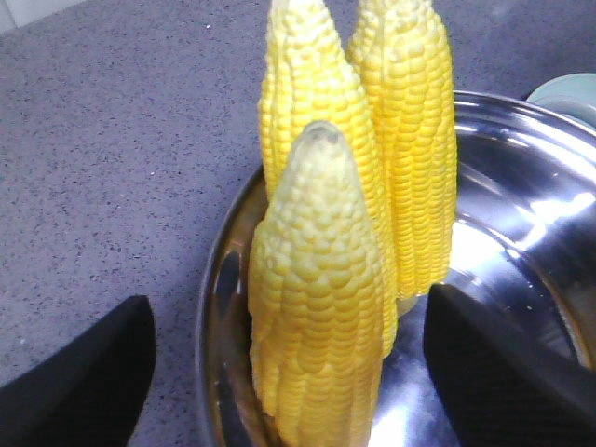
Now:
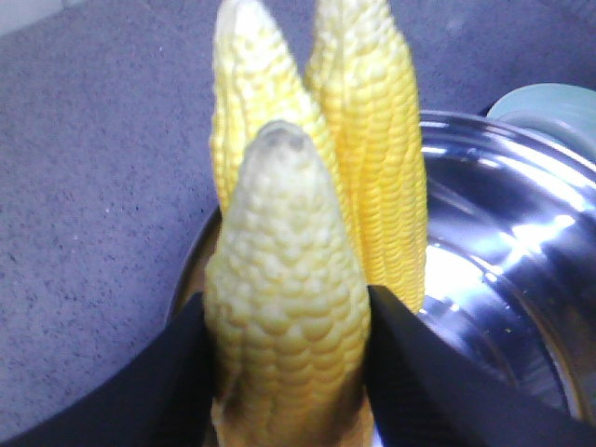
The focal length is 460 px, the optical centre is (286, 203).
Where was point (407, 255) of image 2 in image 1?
[434, 223]
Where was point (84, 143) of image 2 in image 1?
[134, 111]
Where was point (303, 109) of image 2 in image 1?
[345, 78]
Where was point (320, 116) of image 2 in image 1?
[360, 86]
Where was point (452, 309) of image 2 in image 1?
[474, 283]
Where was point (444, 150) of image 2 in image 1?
[477, 129]
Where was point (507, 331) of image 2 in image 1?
[529, 308]
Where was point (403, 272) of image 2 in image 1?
[429, 240]
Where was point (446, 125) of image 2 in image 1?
[480, 105]
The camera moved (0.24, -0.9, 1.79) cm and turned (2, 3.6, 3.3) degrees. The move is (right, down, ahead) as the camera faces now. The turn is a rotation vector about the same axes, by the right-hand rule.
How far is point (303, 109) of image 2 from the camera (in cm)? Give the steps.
In image 1: (345, 78)
Lens distortion: small
Corrected for the turn = (345, 78) rotated by (-2, -3.6, -3.3) degrees = (309, 93)
Parallax in y = 93 - 109 = -16 px
Pixels from centre = 93 - 203 = -110 px
Depth = (focal length · move down - pixels from centre · move ahead) / parallax = (460 · (-0.9) - (-110) · 1.79) / (-16) = (-414 - (-196.9)) / (-16) = -217.1 / (-16) = 13.6 cm
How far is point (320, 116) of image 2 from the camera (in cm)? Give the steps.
In image 1: (360, 86)
Lens distortion: small
Corrected for the turn = (360, 86) rotated by (-2, -3.6, -3.3) degrees = (324, 101)
Parallax in y = 101 - 116 = -15 px
Pixels from centre = 101 - 203 = -102 px
Depth = (focal length · move down - pixels from centre · move ahead) / parallax = (460 · (-0.9) - (-102) · 1.79) / (-15) = (-414 - (-182.58)) / (-15) = -231.42 / (-15) = 15.4 cm
